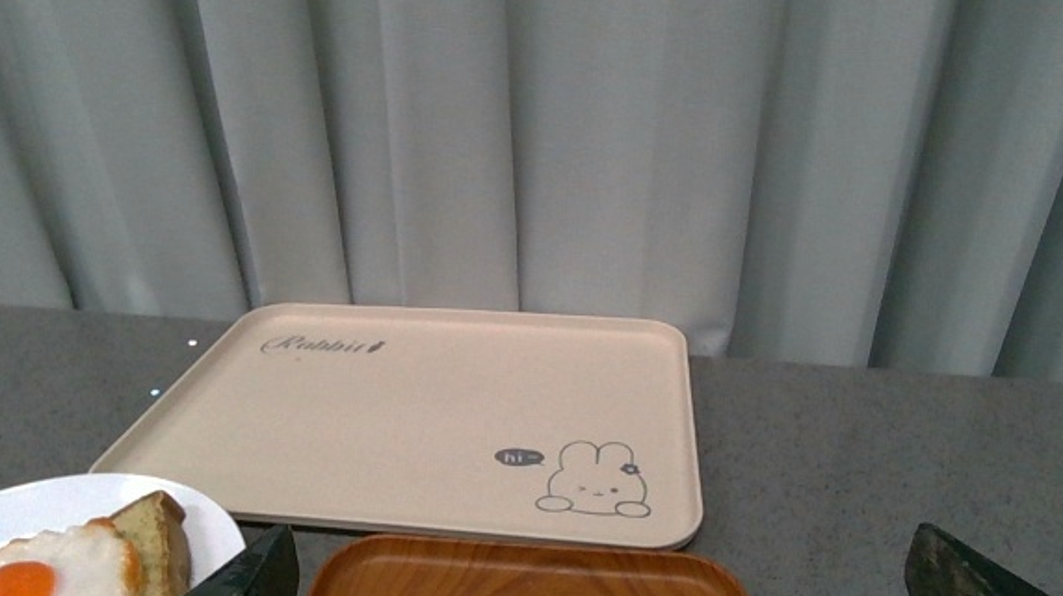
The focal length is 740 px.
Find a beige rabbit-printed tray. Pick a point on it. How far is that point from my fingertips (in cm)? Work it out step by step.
Where the fingertips would meet: pixel (585, 542), depth ~ 10.0 cm
Beige rabbit-printed tray: pixel (367, 418), depth ~ 52.1 cm
Ahead = object depth - fingertip depth = 52.1 - 10.0 = 42.1 cm
Right of the fingertips ~ -12.1 cm
Down from the fingertips ~ 0.8 cm
Total distance = sqrt(ahead**2 + right**2 + down**2) = sqrt(42.1**2 + (-12.1)**2 + 0.8**2) = 43.8 cm
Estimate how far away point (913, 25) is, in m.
0.467
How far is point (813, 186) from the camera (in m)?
0.542
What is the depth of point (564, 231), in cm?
58.6
